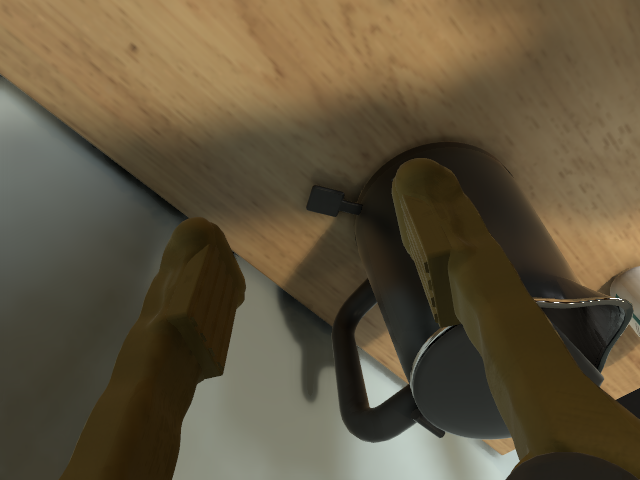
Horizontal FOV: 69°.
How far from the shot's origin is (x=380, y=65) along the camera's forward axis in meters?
0.374

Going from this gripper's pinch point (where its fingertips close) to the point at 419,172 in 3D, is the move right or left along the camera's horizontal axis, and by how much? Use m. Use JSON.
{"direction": "right", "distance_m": 0.027}

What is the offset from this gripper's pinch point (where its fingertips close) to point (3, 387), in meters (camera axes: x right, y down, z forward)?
(-0.162, 0.078, 0.105)

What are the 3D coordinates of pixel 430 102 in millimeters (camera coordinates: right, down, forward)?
(93, -116, 392)

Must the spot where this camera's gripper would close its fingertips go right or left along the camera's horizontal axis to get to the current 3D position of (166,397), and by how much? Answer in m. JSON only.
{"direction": "left", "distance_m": 0.030}

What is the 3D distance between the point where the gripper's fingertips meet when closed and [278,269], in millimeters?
350

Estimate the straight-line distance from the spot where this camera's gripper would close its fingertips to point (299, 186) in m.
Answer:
0.300

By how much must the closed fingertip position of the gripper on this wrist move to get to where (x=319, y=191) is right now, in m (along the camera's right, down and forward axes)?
(0.001, -0.041, 0.271)

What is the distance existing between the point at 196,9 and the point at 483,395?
336mm

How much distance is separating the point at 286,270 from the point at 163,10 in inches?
10.17

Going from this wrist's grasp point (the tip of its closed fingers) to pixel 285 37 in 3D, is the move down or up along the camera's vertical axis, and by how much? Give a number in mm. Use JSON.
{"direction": "up", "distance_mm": 156}

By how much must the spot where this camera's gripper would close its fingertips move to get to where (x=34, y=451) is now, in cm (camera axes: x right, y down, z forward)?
(-14.2, 10.8, 9.7)

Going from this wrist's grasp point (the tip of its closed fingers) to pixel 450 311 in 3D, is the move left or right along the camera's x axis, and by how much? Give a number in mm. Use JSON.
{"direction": "right", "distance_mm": 31}

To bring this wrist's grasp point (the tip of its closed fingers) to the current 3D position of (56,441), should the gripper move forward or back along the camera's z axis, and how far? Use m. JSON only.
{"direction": "forward", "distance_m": 0.108}

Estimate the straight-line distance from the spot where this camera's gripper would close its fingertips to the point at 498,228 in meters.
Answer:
0.209

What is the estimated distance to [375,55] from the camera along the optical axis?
0.370 metres

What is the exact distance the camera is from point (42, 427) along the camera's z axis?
0.243 m

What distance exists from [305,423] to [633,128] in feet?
1.273

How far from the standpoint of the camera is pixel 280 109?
0.391m

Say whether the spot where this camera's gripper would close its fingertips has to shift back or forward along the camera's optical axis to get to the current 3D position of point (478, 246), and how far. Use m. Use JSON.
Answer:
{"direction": "back", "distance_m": 0.040}
